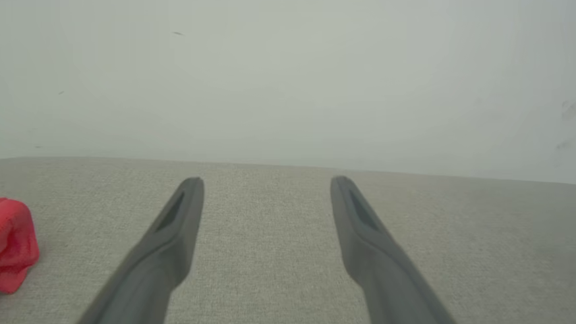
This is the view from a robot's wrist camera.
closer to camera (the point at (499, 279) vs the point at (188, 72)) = The point at (499, 279).
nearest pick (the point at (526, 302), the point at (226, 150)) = The point at (526, 302).
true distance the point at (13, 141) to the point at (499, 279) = 31 inches.
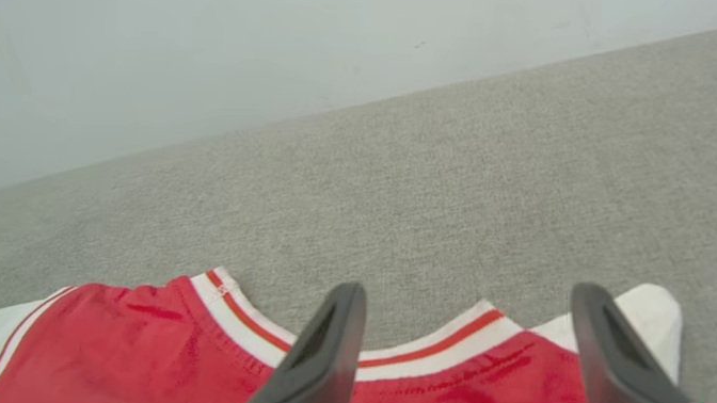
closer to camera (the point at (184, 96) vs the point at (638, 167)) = The point at (638, 167).
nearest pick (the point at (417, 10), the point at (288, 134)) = The point at (288, 134).
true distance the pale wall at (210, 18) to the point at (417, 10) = 8 inches.
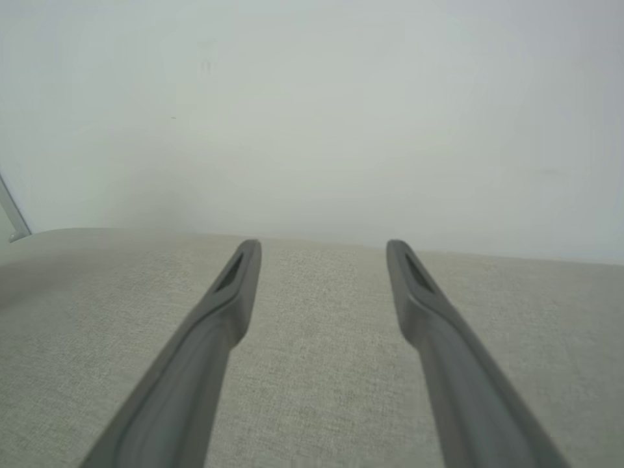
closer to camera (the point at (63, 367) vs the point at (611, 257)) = The point at (63, 367).
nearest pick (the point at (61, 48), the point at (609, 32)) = The point at (609, 32).
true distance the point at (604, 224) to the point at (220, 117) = 27 inches.
